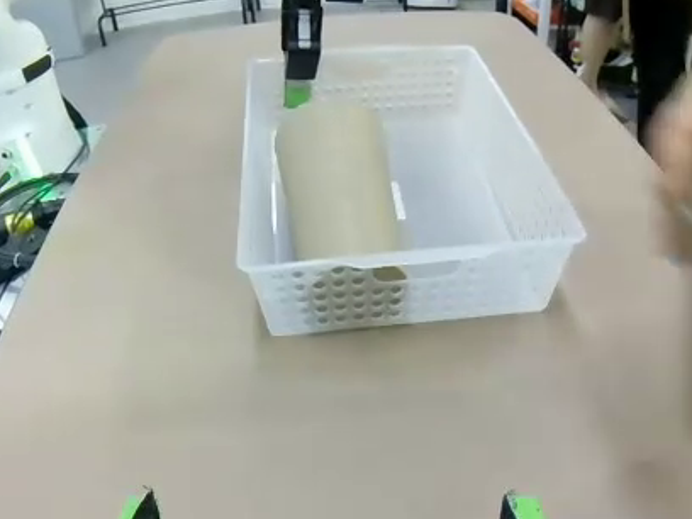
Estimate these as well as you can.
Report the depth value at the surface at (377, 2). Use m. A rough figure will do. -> I'd estimate 3.81 metres.
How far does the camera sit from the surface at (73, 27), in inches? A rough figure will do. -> Approximately 136 inches.
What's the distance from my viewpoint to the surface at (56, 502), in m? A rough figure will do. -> The depth is 0.31 metres.
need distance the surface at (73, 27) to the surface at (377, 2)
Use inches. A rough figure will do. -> They're about 76 inches apart.
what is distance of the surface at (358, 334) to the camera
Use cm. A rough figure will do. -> It's 41 centimetres away.
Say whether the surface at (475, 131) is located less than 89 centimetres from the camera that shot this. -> yes
